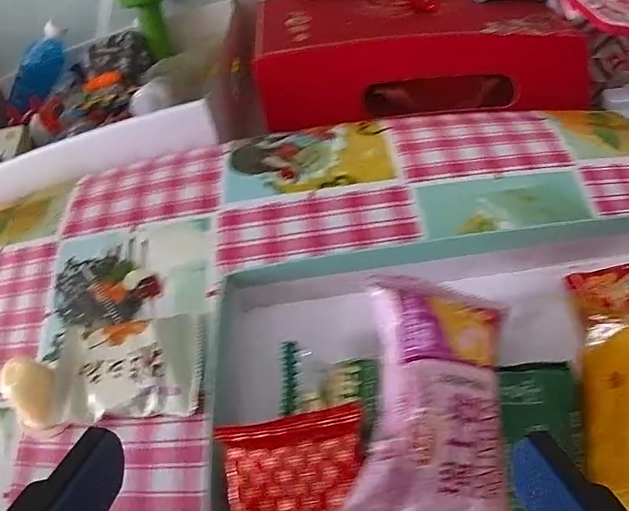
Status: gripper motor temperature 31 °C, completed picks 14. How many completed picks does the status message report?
The status message reports 14 completed picks.
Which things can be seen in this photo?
Snack packets, an open box, a red box, a patterned tablecloth, gripper tips
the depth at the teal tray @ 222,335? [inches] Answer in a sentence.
The range from the camera to the teal tray @ 222,335 is 8.8in.
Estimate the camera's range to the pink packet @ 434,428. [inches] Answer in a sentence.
The camera is separated from the pink packet @ 434,428 by 5.5in.
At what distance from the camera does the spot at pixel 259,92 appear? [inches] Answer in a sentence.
Along the camera's viewing axis, the spot at pixel 259,92 is 15.8in out.
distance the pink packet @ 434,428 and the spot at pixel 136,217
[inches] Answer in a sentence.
The segment joining the pink packet @ 434,428 and the spot at pixel 136,217 has a length of 10.0in.
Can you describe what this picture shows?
Several colorful snack packets sit in an open box on a patterned tablecloth, with a white packet to the left and a red box behind.
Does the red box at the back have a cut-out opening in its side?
Yes, the red box has a cut-out opening in its side.
